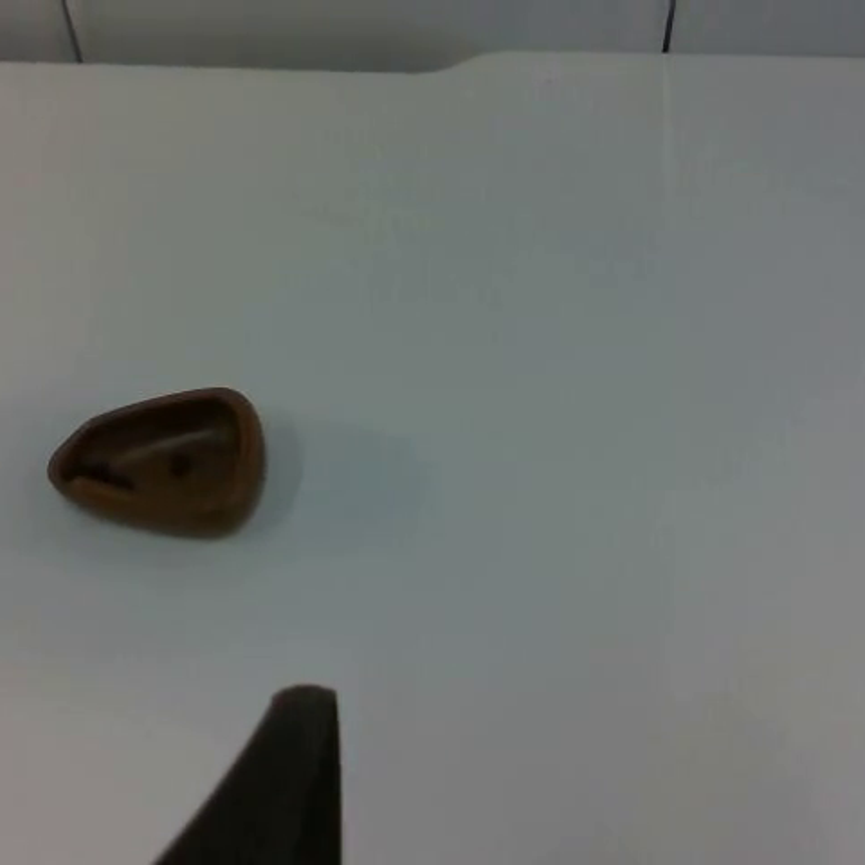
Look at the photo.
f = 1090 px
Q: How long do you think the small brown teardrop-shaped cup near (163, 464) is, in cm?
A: approx. 9.7 centimetres
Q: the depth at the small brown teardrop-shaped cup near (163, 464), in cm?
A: approx. 49.9 centimetres
